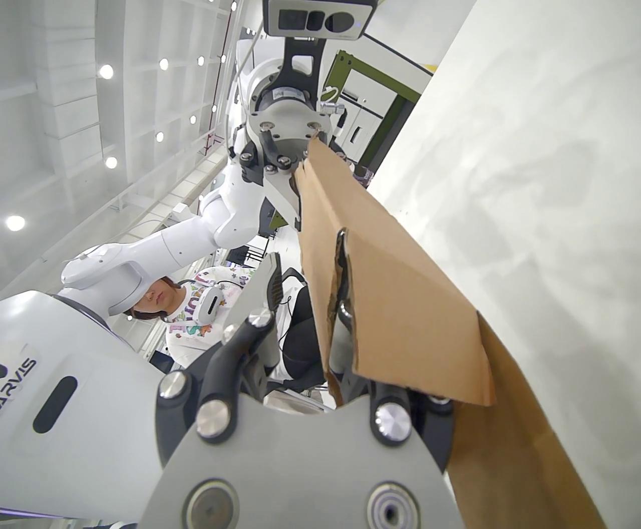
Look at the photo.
Prompt: From where this photo was taken, how far away is the carton at x=401, y=310? Round it.
Response: 8 cm

Prompt: Let me know the depth of the point at x=80, y=140. Round it.
Response: 337 cm

Prompt: Quick one: the point at x=159, y=116 or the point at x=129, y=437, which is farther out from the camera?
Response: the point at x=159, y=116

Prompt: Distance from camera to the point at x=124, y=49: does it exceed 760 cm? True or false?
Response: false

Prompt: Where along the depth axis is the point at x=387, y=25, counting from the camera? Round it.
Response: 226 cm

